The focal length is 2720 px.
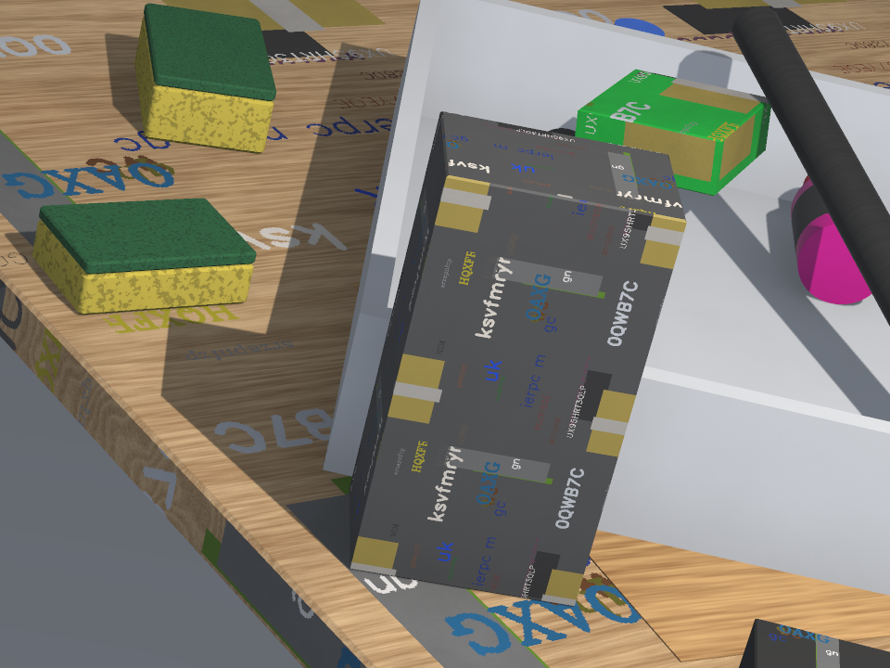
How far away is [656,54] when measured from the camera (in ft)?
4.765

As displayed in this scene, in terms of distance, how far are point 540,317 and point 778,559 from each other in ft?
0.614

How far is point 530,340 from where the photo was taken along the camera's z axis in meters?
1.022

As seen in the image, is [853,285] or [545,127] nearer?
[853,285]

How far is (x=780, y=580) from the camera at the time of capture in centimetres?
113.2

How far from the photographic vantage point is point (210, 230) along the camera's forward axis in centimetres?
124.1

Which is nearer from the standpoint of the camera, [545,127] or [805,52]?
[545,127]

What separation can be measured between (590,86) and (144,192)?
0.893ft

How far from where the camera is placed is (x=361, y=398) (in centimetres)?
111.4

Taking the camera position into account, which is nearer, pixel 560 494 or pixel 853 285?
pixel 560 494

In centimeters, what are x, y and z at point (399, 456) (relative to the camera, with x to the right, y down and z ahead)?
(-1.8, 4.7, 104.4)

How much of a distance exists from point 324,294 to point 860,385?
262 mm

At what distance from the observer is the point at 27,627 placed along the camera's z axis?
7.769ft

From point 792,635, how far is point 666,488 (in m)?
0.140

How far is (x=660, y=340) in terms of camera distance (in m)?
1.300

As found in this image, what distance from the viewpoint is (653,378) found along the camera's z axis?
43.45 inches

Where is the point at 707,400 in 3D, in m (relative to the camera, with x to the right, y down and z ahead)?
(0.107, 0.027, 1.105)
